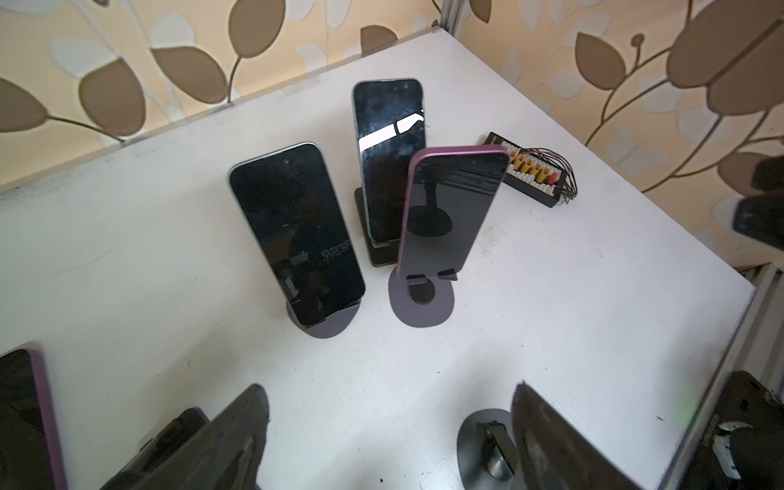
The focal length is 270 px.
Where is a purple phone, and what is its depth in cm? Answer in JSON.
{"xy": [449, 212], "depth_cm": 22.1}
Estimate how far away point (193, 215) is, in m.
0.353
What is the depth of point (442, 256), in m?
0.270
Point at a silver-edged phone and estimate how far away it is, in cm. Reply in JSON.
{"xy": [297, 233], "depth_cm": 22.5}
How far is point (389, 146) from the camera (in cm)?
27.1
